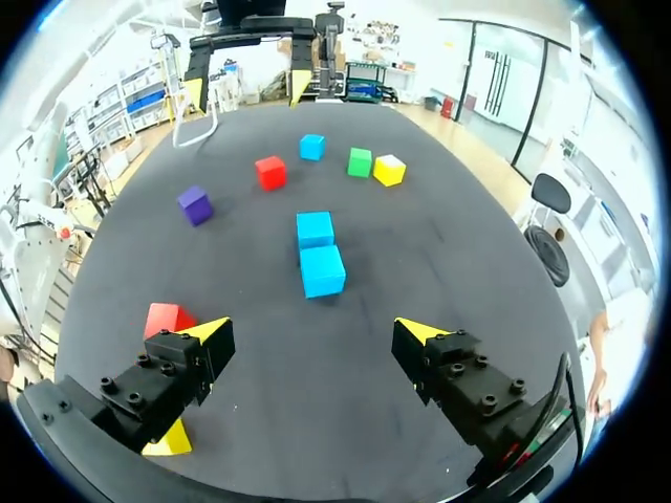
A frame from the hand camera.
[request] If a flash went off at the camera, which object would its light reach first, the light-blue cube at pixel (x=322, y=269) or the green cube at pixel (x=360, y=167)?
[reply] the light-blue cube
[request] Reading this image like a line of English text, which would you reach first, the red cube at pixel (x=271, y=170) or the yellow cube at pixel (x=388, y=170)?
[reply] the red cube
